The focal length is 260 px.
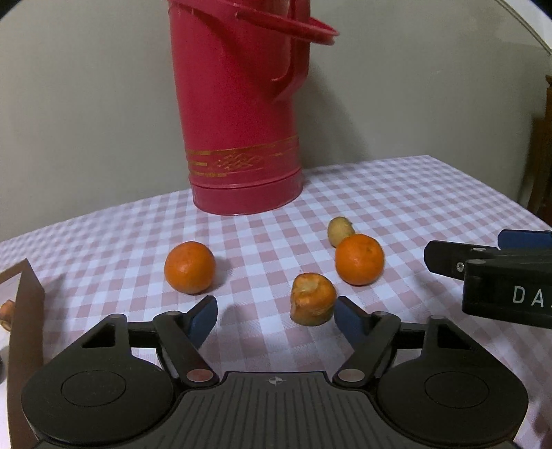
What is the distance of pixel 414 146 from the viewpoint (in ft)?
1.539

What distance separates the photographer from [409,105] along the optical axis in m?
0.420

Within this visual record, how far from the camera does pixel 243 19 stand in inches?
5.75

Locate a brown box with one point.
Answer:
[28, 311]

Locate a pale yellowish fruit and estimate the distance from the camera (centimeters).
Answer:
(340, 230), 21.7 centimeters

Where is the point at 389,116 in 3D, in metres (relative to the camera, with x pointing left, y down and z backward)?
(-0.218, -0.235, -0.426)

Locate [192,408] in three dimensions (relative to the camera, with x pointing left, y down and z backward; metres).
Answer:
(0.019, 0.039, -0.047)

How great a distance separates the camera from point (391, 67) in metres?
0.374

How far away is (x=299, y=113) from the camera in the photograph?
391 mm

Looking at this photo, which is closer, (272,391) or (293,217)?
(272,391)

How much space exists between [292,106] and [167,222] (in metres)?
0.204

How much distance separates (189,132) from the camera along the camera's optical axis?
268 mm

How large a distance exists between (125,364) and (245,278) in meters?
0.149

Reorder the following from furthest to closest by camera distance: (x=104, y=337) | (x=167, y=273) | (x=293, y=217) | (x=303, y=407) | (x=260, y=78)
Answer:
(x=293, y=217)
(x=260, y=78)
(x=167, y=273)
(x=104, y=337)
(x=303, y=407)

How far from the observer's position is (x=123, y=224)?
0.302 meters

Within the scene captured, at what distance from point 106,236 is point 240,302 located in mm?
220

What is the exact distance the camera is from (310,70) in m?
0.355

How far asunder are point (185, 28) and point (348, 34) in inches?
11.56

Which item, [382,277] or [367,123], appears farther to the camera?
[367,123]
